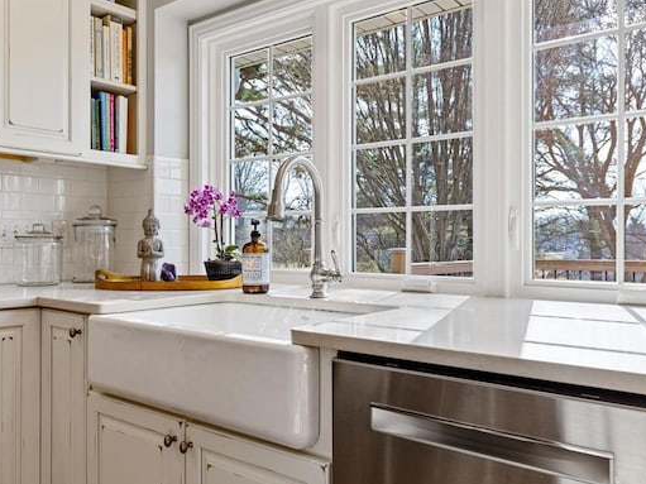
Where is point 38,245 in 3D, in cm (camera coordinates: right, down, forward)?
(-118, 2, 234)

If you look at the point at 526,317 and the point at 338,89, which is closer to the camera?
the point at 526,317

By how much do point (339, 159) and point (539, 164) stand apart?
767mm

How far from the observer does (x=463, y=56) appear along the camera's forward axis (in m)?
1.96

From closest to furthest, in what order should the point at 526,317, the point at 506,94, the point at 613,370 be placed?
1. the point at 613,370
2. the point at 526,317
3. the point at 506,94

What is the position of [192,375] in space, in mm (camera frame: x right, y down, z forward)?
(-307, 316, 1331)

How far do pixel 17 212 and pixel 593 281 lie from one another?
225cm

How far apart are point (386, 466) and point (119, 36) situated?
7.36 feet

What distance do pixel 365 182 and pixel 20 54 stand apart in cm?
139

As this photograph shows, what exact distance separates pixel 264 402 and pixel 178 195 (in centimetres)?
169

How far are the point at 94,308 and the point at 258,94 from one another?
1310 millimetres

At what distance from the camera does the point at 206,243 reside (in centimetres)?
270

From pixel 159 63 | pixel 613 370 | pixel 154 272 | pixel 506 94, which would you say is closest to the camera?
pixel 613 370

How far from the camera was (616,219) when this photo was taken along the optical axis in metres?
1.68

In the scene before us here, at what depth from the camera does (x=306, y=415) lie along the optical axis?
1154 mm

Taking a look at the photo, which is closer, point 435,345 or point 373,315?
point 435,345

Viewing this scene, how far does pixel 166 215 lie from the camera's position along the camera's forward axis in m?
2.62

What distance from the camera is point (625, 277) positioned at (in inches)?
65.9

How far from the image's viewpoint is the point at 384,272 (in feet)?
7.02

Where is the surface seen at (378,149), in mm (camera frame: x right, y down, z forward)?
(212, -352, 2172)

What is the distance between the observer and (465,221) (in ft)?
6.37

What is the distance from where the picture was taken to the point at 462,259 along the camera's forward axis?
1.95 metres

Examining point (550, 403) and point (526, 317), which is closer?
point (550, 403)
